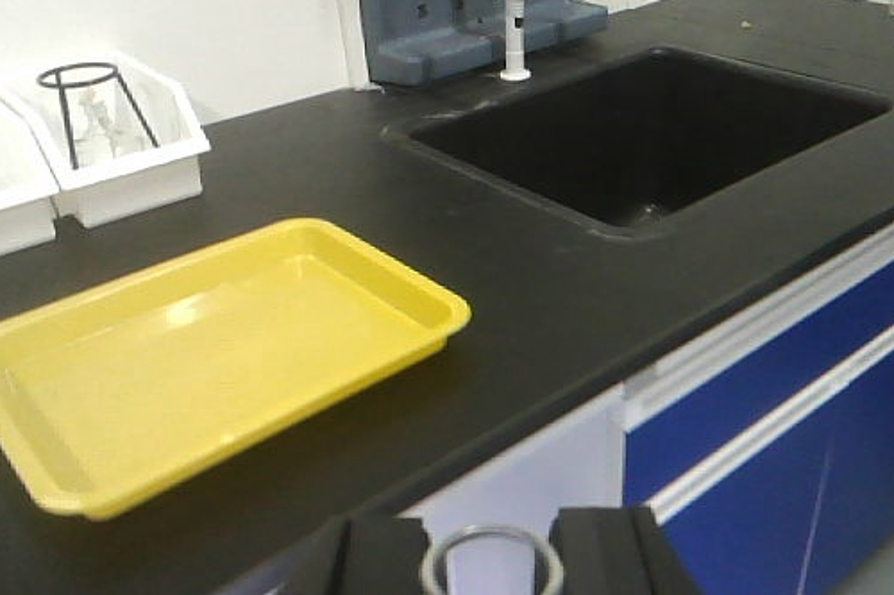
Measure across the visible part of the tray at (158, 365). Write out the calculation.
True size ~ 33.6 cm
Endpoints: (1, 446), (380, 252)
Apparent size = sqrt((380 - 1)**2 + (446 - 252)**2) = 426 px
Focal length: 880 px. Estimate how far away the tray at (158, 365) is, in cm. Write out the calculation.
Depth = focal length * true size / apparent size = 880 * 33.6 / 426 = 69.4 cm
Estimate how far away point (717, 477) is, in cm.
94.5
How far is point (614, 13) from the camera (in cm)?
155.5
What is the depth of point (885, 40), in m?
1.352
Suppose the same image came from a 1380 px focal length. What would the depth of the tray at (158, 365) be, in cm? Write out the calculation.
Depth = focal length * true size / apparent size = 1380 * 33.6 / 426 = 108.8 cm
